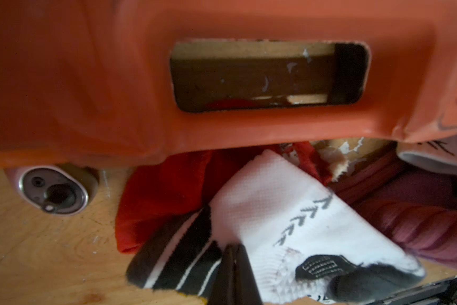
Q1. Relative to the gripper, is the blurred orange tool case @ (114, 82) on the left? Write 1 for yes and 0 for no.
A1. 1

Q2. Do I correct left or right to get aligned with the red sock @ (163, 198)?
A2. Going by the photo, left.

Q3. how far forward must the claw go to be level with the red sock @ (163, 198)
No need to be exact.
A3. 1 centimetre along the approach axis.

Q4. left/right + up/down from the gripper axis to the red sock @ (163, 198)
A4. It's 3.7 cm left and 2.6 cm up in the gripper's frame.

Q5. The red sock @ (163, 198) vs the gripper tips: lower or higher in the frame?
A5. The red sock @ (163, 198) is higher in the frame.

